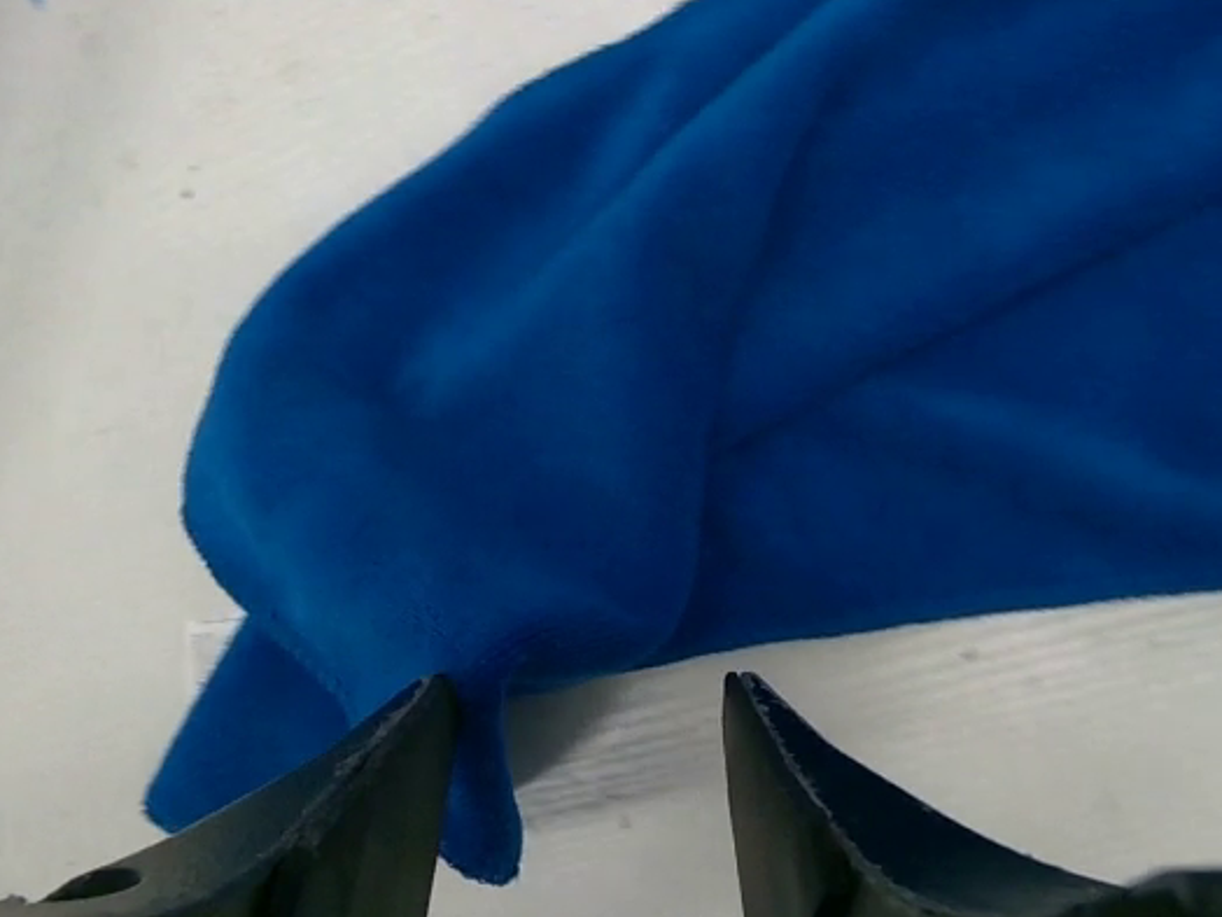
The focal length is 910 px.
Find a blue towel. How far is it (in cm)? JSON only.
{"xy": [871, 297], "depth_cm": 18.9}
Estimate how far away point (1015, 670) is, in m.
0.20
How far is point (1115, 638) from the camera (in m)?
0.20
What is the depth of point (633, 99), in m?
0.20
